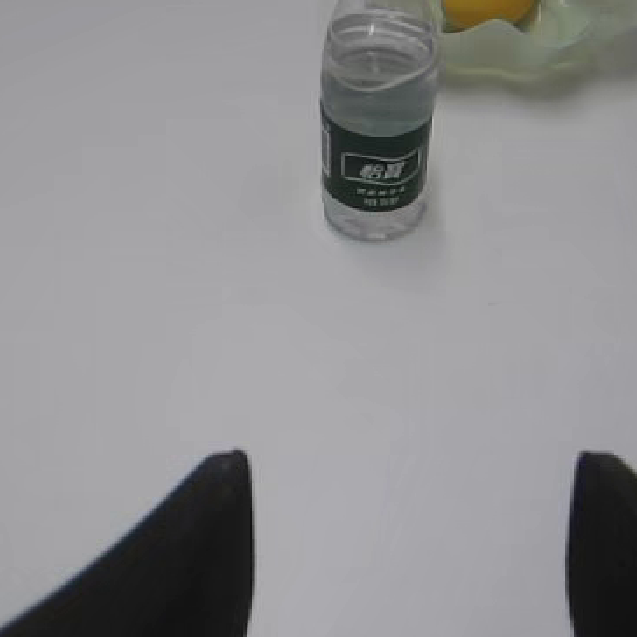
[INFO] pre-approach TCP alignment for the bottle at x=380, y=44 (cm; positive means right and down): [-1, -4]
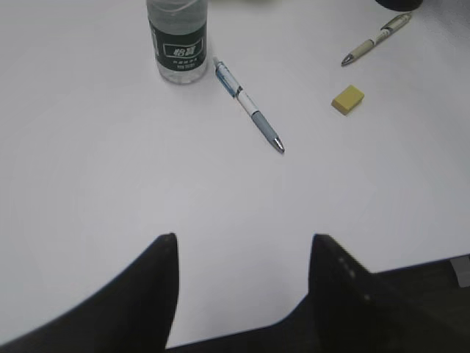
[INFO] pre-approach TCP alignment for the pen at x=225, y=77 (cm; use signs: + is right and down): [-2, -2]
